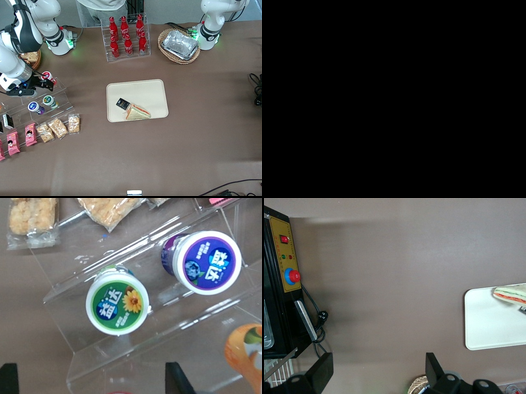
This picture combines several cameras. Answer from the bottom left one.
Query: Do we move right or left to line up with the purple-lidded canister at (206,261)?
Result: The answer is right.
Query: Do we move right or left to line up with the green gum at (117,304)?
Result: The answer is right.
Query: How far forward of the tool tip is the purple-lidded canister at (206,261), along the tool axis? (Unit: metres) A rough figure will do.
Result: Roughly 0.06 m.
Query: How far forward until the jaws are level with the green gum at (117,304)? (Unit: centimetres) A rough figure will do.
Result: Around 6 cm forward.
